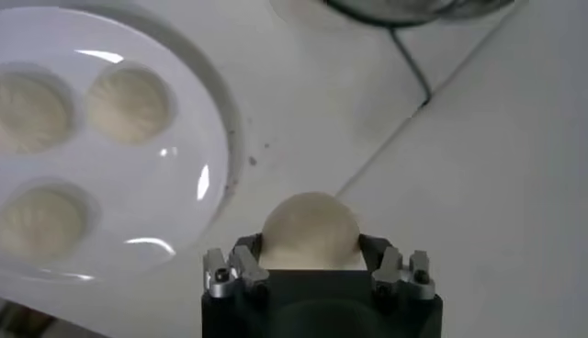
What's the as-the-crow-flies distance from the spot at pixel (456, 291) to the spot at pixel (474, 301) (metres)? 0.099
Measure how far the spot at pixel (130, 140) and the spot at pixel (155, 108) are from each other. Measure in metres. 0.049
is the spot at pixel (155, 108) behind the spot at pixel (333, 91) depth-wise Nope.
What's the camera's distance to the spot at pixel (474, 301) (metres)? 0.763
